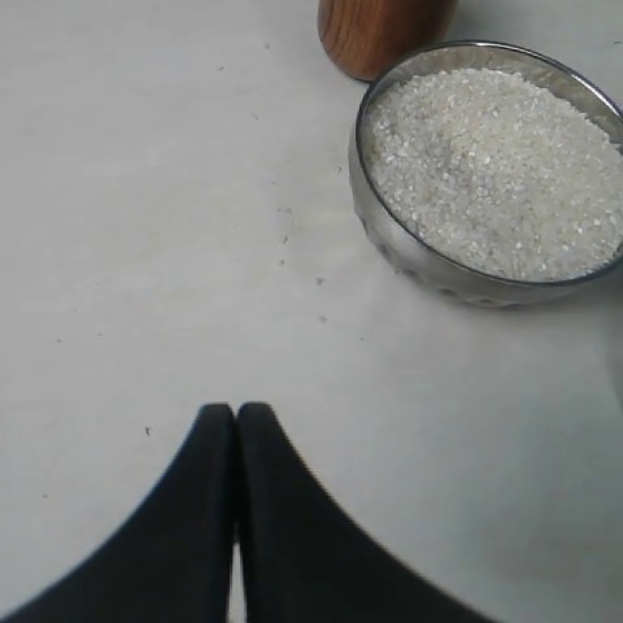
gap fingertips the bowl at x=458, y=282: 0.189 m
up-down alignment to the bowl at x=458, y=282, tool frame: 0.025 m down
